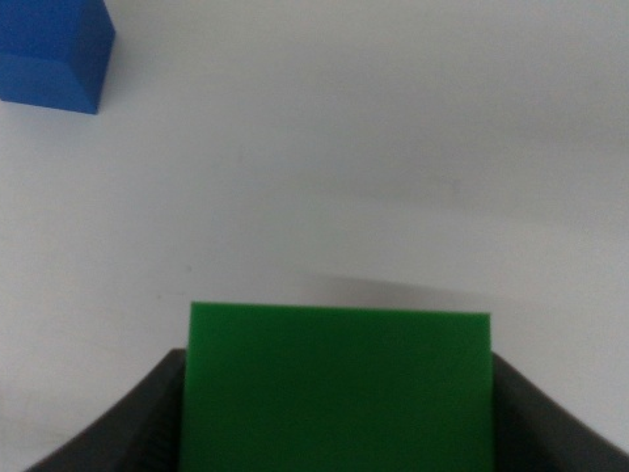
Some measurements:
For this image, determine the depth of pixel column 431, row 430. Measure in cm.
~9.6 cm
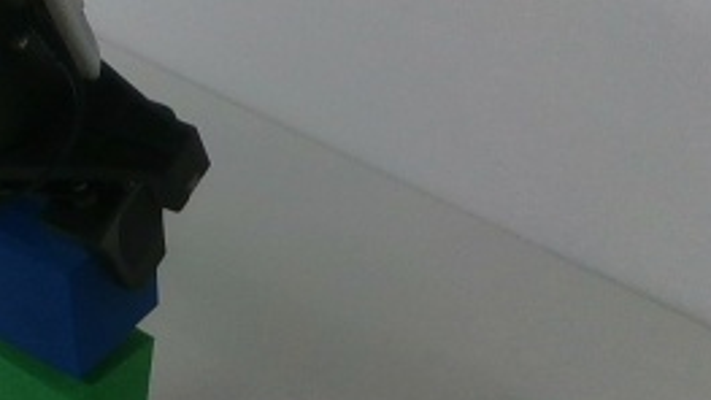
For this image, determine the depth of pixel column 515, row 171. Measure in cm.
~76.6 cm
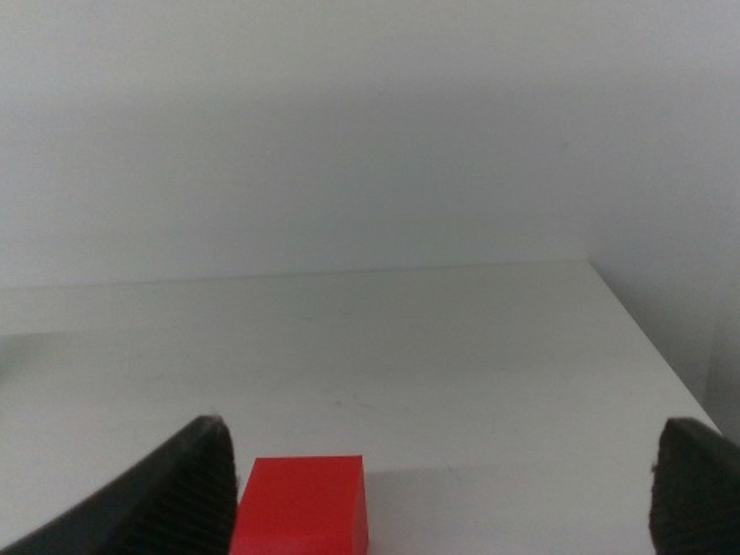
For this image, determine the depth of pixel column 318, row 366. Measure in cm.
~51.4 cm
